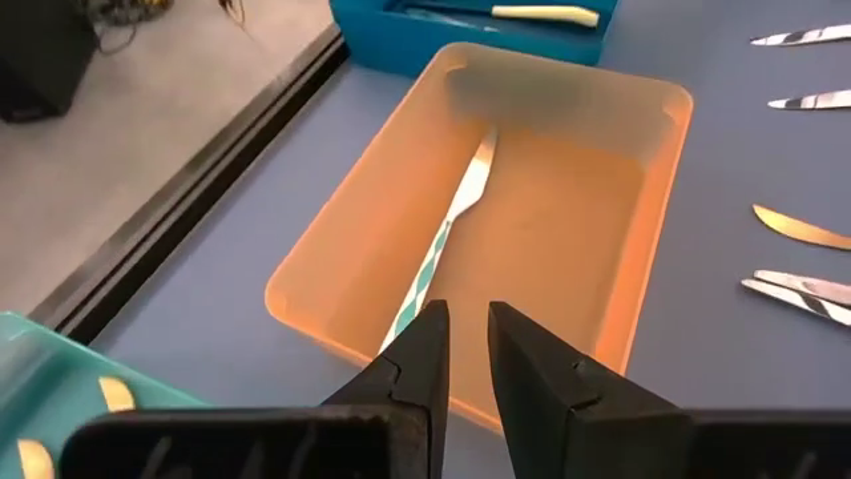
Operator: How much distance separates the camera from the gold utensil at (790, 226)?
[a] 29.5 cm
[b] 15.2 cm
Robot: a
Operator: For the silver blade at (814, 305), what's the left/right correction for the gripper?
[a] right 22.7 cm
[b] left 22.7 cm
Robot: a
Operator: Test item: indicate whether the gold utensil at (790, 226) is located left or right of the gripper.
[a] right
[b] left
Robot: a
